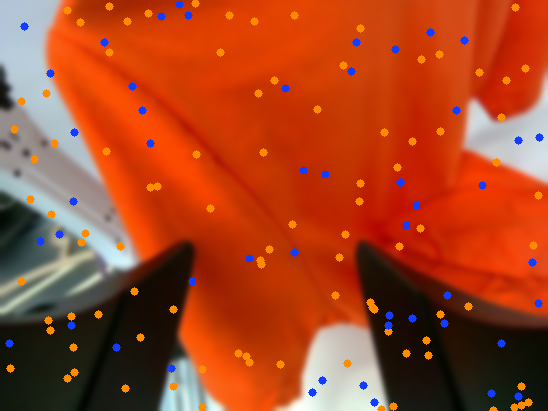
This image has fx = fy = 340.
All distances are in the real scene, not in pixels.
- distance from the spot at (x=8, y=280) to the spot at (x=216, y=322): 63 cm
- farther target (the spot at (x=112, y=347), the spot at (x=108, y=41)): the spot at (x=108, y=41)
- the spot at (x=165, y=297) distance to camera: 11 cm
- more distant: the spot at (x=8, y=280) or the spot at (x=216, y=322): the spot at (x=8, y=280)
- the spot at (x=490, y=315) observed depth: 7 cm
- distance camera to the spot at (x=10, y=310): 56 cm
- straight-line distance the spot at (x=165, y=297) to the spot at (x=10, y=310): 63 cm
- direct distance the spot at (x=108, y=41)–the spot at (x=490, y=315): 16 cm
